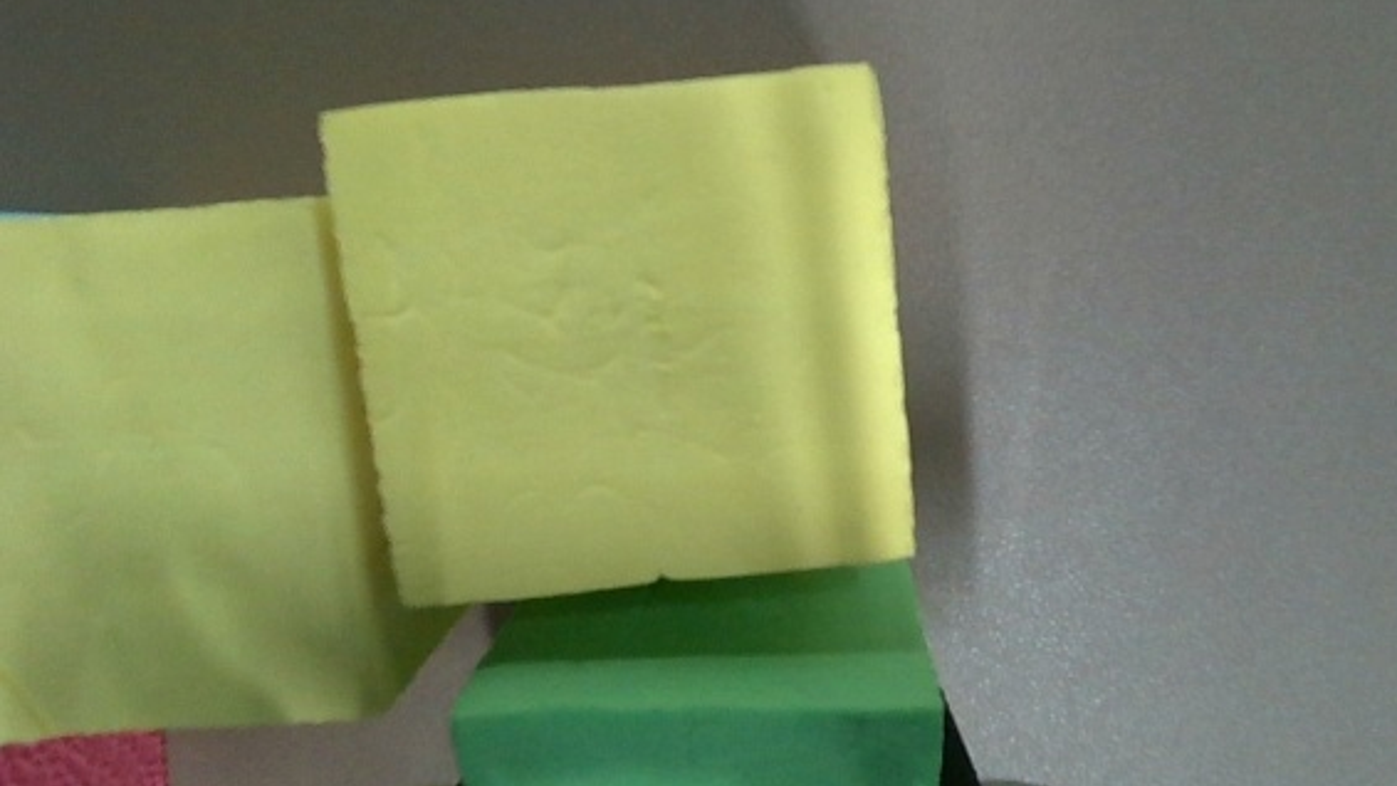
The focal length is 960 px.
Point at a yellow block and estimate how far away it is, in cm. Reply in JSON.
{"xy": [624, 295], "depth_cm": 10.9}
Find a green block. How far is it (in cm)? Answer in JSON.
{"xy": [700, 764], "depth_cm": 11.0}
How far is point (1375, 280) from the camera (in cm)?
16.9
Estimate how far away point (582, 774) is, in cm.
11.1
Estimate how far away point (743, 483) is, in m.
0.112
